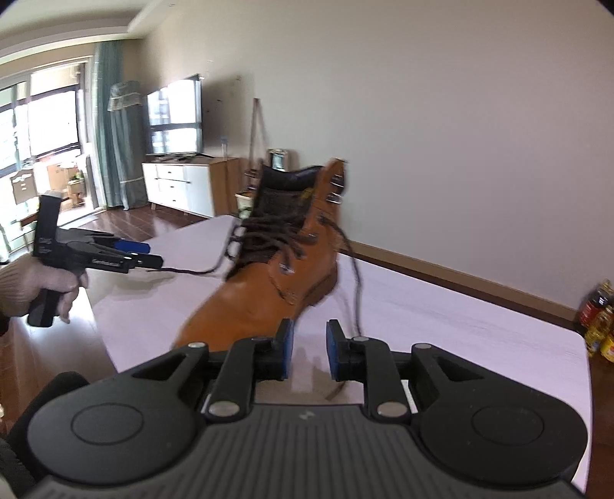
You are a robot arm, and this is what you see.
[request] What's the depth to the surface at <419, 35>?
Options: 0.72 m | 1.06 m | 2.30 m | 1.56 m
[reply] 1.06 m
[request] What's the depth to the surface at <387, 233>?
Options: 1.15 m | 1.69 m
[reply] 1.69 m
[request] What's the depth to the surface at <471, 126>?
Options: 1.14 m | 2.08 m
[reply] 1.14 m
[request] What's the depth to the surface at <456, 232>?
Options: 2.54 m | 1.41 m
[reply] 1.41 m
